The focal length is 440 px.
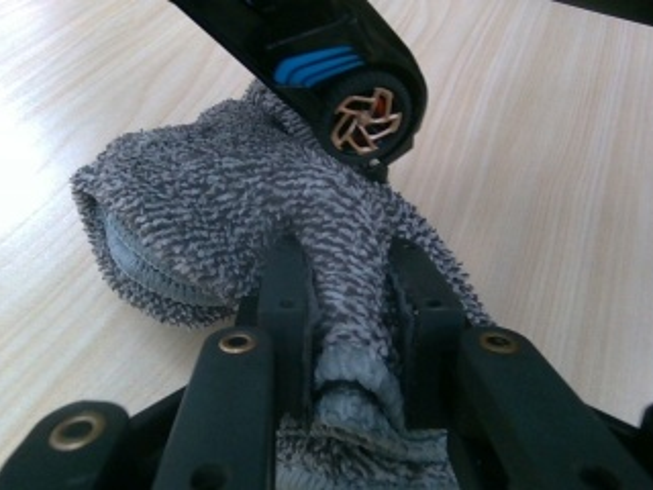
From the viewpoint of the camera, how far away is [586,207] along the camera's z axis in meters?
0.21

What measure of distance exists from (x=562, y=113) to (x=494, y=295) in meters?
0.13

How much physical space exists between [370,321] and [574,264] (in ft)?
0.48

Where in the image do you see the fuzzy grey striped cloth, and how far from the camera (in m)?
(276, 219), 0.091 m

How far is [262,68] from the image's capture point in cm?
8.7

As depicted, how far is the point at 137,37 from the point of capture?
262 mm

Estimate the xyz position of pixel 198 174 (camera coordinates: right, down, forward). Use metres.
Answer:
(-0.027, -0.015, 0.092)

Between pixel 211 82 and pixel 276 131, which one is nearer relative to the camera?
pixel 276 131

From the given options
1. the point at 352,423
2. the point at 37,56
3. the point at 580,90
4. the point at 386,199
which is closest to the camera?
the point at 352,423

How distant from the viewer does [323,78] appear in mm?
89

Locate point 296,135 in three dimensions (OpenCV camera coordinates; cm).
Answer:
(-0.7, -2.5, 10.3)

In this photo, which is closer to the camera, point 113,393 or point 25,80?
point 113,393

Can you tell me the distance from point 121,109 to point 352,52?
0.18 meters

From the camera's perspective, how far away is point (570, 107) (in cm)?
25.6

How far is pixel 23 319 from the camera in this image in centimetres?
15.3

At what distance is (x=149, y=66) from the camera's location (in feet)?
0.81

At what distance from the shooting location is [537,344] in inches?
6.62

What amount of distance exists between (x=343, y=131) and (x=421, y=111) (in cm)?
1.9
